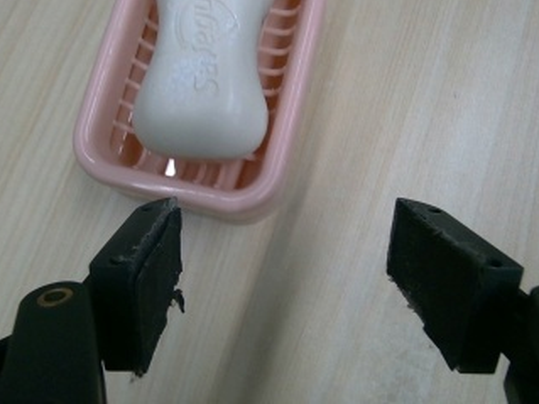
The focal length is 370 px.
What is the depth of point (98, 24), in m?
0.186
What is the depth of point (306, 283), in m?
0.162
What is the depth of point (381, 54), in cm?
17.5
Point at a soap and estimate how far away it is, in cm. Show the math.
Location: (203, 81)
Endpoints: (146, 75), (259, 80)
Apparent size = sqrt((259 - 146)^2 + (80 - 75)^2) = 113 px
Actual size ≈ 4.1 cm
Distance from the camera = focal length * actual size / apparent size = 370 * 4.1 / 113 = 13.4 cm
